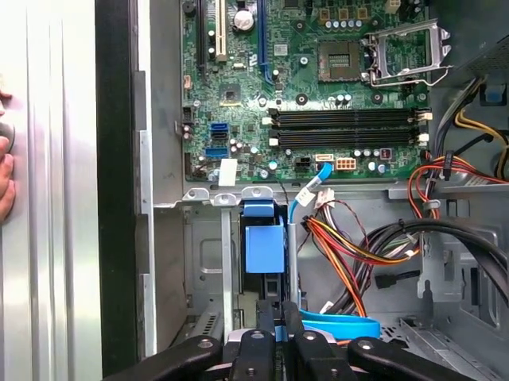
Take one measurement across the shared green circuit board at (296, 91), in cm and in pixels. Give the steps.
Physical size ≈ 24.1 cm
Endpoints: (183, 91), (426, 91)
Size in pixels = 426 − 183 = 243 px
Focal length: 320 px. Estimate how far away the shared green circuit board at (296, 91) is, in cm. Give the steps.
Distance from the camera = focal length × physical size ÷ size in pixels = 320 × 24.1 ÷ 243 = 31.7 cm
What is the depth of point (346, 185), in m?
0.318
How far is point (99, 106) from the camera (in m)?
0.161
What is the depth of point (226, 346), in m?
0.111
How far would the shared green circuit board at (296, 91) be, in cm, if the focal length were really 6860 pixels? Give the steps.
Distance from the camera = focal length × physical size ÷ size in pixels = 6860 × 24.1 ÷ 243 = 680.4 cm
